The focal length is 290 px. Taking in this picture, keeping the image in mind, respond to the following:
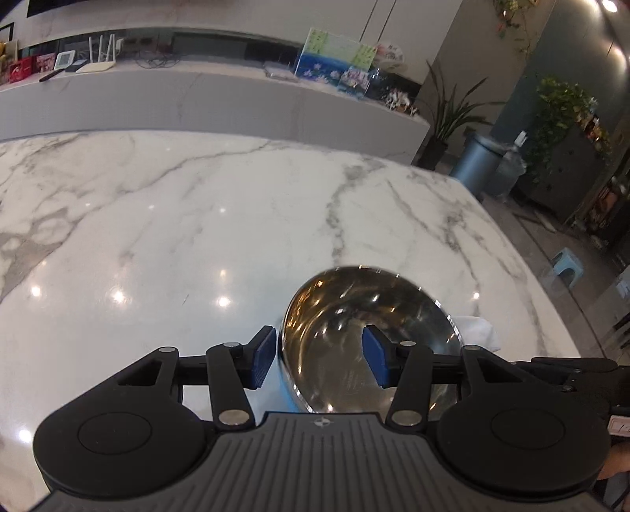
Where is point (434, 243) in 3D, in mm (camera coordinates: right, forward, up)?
(165, 404, 28)

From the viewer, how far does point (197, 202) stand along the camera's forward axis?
306 millimetres

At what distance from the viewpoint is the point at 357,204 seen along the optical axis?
1.328ft

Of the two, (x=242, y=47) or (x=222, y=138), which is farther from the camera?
(x=242, y=47)

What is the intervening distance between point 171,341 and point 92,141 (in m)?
0.371

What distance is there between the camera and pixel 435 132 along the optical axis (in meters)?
1.634

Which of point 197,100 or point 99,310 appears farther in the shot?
point 197,100

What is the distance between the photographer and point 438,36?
126.6cm

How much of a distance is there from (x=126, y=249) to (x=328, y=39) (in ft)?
4.967

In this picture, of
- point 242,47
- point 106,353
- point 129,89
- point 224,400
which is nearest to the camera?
point 224,400

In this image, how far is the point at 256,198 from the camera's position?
1.124 feet

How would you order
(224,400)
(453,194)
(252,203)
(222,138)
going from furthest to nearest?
(453,194), (222,138), (252,203), (224,400)

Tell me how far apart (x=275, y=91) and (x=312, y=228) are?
44.89 inches

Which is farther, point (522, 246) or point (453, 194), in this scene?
point (522, 246)

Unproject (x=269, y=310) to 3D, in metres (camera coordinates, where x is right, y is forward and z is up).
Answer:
(-0.043, 0.244, -0.041)

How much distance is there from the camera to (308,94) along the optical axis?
4.022 ft

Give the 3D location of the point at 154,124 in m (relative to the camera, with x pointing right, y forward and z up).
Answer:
(-0.780, 1.110, 0.649)

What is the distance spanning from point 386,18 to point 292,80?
2.201 ft

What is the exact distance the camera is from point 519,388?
0.198 ft

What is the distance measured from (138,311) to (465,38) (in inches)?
83.00

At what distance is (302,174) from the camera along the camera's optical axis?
1.358 feet

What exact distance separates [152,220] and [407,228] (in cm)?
32.7

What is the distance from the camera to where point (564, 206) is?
2345 mm
